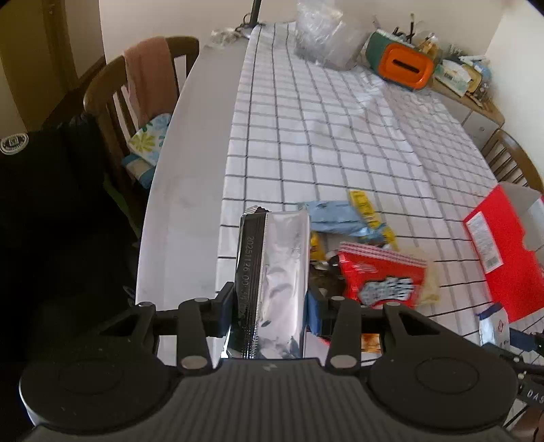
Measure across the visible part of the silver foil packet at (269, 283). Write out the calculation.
Real size ≈ 3.8 cm
Edges: (235, 281), (307, 286)
Size in pixels = √((307 − 235)² + (286 − 281)²) = 72 px
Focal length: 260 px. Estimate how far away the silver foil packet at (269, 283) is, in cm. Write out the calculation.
Distance from the camera = focal length × real size / size in pixels = 260 × 3.8 / 72 = 13.7 cm
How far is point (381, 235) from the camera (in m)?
0.302
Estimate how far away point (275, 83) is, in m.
0.492
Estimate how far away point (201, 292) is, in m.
0.242
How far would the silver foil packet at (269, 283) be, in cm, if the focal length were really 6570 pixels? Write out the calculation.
Distance from the camera = focal length × real size / size in pixels = 6570 × 3.8 / 72 = 346.8 cm
